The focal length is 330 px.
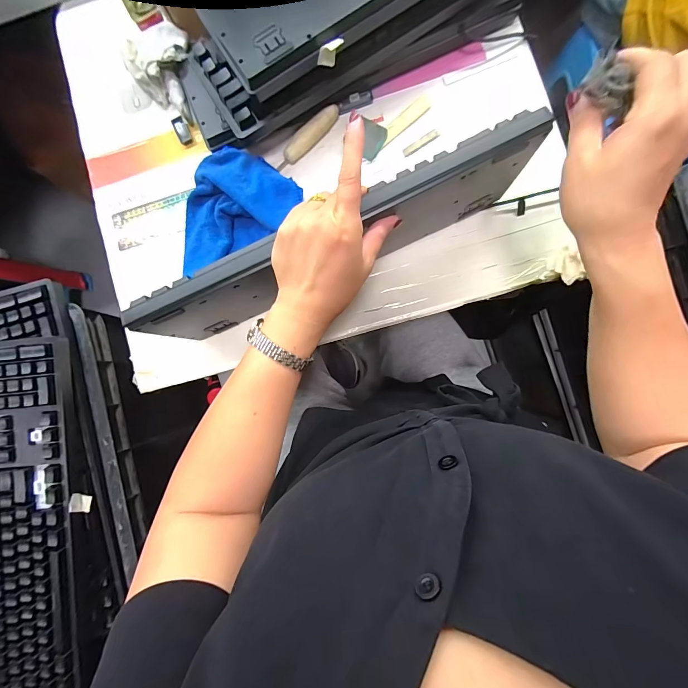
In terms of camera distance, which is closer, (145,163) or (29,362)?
(29,362)

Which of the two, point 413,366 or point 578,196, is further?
point 413,366

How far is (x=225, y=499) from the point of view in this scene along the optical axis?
27.3 centimetres

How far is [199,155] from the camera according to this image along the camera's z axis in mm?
474

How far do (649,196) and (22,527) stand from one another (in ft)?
2.319

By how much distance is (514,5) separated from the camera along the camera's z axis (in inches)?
16.47

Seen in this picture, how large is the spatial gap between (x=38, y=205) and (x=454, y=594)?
162.4cm

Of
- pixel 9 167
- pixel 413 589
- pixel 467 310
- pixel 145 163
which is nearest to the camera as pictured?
pixel 413 589

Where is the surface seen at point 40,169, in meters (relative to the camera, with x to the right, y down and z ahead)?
(-0.925, -0.533, 1.003)

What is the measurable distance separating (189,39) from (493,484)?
0.618m

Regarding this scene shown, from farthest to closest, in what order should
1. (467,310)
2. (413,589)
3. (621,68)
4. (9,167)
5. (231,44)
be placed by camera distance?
(9,167) → (467,310) → (231,44) → (621,68) → (413,589)

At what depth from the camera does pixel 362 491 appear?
0.707ft

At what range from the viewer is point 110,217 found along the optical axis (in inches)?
18.61

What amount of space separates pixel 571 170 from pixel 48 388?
584mm

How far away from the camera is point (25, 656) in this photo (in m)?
0.387

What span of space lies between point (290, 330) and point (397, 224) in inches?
5.86

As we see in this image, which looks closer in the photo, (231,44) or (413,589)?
(413,589)

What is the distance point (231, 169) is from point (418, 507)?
1.427 ft

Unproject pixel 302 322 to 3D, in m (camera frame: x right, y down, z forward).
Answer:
(-0.037, -0.019, 0.291)

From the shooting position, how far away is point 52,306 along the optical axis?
16.35 inches

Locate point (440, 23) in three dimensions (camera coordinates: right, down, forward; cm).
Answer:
(12.0, -40.0, 41.0)

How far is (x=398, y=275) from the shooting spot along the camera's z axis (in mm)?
438

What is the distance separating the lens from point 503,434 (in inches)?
9.34
